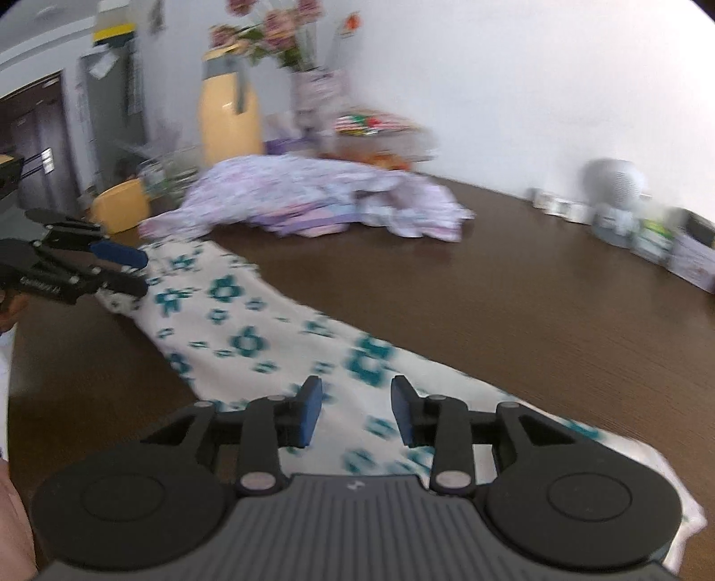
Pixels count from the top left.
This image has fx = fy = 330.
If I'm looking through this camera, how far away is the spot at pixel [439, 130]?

61.6 centimeters.

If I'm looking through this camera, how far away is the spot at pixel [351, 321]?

28.0 centimeters.

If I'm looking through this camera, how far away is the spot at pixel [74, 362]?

23.7 centimeters.

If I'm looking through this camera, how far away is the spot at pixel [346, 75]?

68.3 centimeters.

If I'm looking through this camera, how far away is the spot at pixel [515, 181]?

56.0 centimeters.

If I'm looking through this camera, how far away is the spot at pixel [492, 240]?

40.4 centimeters.

